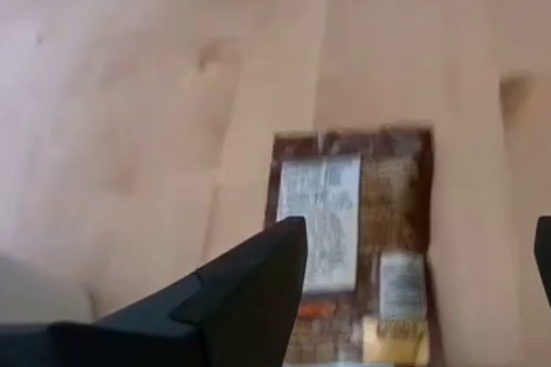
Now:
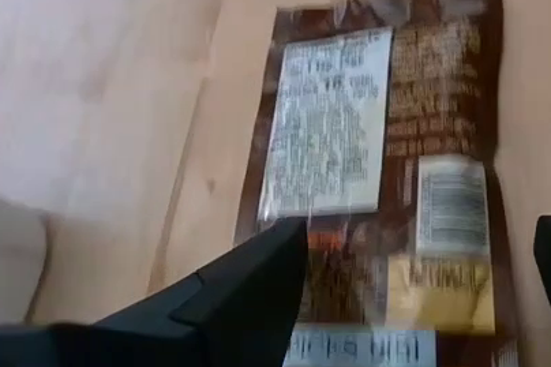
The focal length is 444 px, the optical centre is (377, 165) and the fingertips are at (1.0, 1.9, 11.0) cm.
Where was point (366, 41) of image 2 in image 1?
[342, 166]
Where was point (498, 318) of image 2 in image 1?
[430, 358]
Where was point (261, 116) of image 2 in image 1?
[267, 220]
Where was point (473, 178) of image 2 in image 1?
[416, 266]
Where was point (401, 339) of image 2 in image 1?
out of view
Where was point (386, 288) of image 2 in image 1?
[360, 340]
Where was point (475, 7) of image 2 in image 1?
[415, 146]
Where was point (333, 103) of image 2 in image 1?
[321, 210]
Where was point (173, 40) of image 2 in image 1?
[189, 150]
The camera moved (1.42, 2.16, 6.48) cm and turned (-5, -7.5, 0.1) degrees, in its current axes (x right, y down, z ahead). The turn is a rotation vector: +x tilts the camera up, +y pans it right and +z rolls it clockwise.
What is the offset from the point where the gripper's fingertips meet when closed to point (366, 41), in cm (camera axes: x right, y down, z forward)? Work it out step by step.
In image 1: (342, 166)
Lens distortion: small
Corrected for the turn = (342, 166) rotated by (5, 7.5, -0.1) degrees = (400, 127)
Disparity in y = 127 - 41 = 86 px
Pixels from centre = 127 - 165 = -38 px
Depth = (focal length · move down - pixels from centre · move ahead) / disparity = (444 · 2.16 - (-38) · 6.48) / 86 = (959.04 - (-246.24)) / 86 = 1205.28 / 86 = 14.0 cm
Right of the camera = (x - centre x) · depth / focal length = (366 - 377) · 14.0 / 444 = -0.3 cm
Down from the camera = (y - centre y) · depth / focal length = (41 - 165) · 14.0 / 444 = -3.9 cm
Offset = (right, down, depth) - fingertips = (-0.3, -3.9, 14.0) - (1.0, 1.9, 11.0) = (-1.3, -5.8, 3.0) cm
Would closing now pinch that exact spot? no
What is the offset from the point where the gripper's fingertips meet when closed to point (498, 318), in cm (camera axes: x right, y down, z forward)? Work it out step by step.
In image 1: (430, 358)
Lens distortion: small
Corrected for the turn = (430, 358) rotated by (5, 7.5, -0.1) degrees = (488, 317)
Disparity in x = 488 - 498 = -10 px
Pixels from centre = 488 - 377 = 111 px
Depth = (focal length · move right - pixels from centre · move ahead) / disparity = (444 · 1.42 - 111 · 6.48) / (-10) = (630.48 - 719.28) / (-10) = -88.8 / (-10) = 8.9 cm
Right of the camera = (x - centre x) · depth / focal length = (498 - 377) · 8.9 / 444 = 2.4 cm
Down from the camera = (y - centre y) · depth / focal length = (318 - 165) · 8.9 / 444 = 3.1 cm
Offset = (right, down, depth) - fingertips = (2.4, 3.1, 8.9) - (1.0, 1.9, 11.0) = (1.4, 1.2, -2.1) cm
Would closing now pinch that exact spot? yes
